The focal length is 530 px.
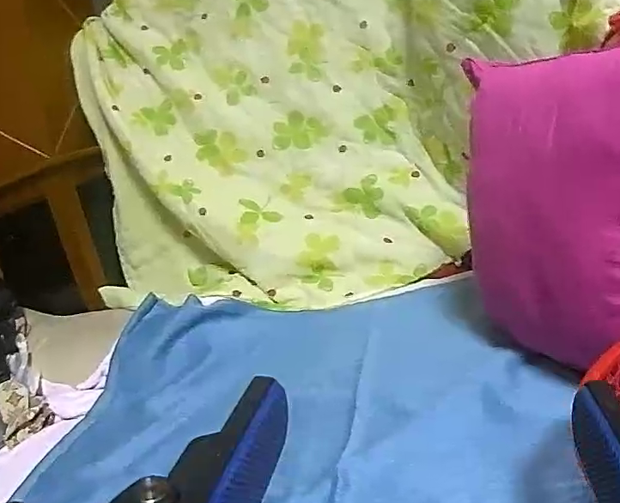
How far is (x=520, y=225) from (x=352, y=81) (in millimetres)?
756

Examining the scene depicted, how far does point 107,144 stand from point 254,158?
42.7 cm

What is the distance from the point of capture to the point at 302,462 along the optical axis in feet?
1.860

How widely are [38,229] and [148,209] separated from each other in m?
0.313

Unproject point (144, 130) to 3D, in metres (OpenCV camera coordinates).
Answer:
(-0.425, -0.297, 1.264)

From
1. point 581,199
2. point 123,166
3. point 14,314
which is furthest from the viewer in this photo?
point 123,166

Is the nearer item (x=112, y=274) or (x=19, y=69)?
(x=19, y=69)

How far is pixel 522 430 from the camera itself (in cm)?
49.4

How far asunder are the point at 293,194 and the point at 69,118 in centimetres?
65.8

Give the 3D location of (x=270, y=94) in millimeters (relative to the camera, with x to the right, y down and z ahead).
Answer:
(-102, -370, 1227)

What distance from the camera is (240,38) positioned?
1.216 meters

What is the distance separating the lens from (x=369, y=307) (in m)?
0.952

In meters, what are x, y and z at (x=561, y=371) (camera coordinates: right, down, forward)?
(0.290, 0.144, 0.560)

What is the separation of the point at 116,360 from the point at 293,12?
2.824ft

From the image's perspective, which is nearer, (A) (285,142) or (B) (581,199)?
(B) (581,199)

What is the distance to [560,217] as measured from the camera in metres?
0.472

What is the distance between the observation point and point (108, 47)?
1.291 metres

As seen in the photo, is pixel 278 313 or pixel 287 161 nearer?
pixel 278 313

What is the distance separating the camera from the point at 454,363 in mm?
661

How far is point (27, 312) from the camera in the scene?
125.4 cm

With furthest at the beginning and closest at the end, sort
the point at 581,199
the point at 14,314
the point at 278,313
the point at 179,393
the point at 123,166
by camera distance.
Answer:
the point at 123,166 → the point at 14,314 → the point at 278,313 → the point at 179,393 → the point at 581,199

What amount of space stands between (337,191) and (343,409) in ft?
2.086

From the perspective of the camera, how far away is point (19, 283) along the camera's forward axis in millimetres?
1328
